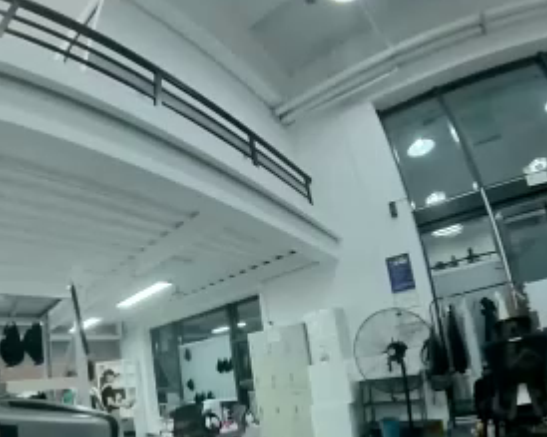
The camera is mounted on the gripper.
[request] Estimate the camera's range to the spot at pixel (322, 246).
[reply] About 148.8 in.
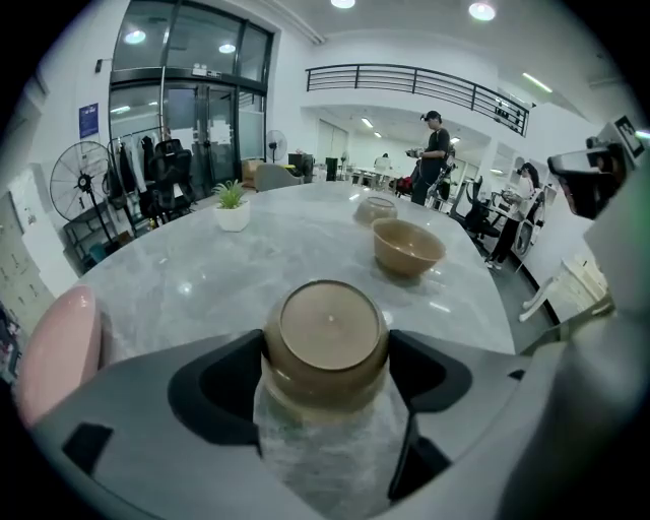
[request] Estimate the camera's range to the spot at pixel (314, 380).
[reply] About 3.2 in.
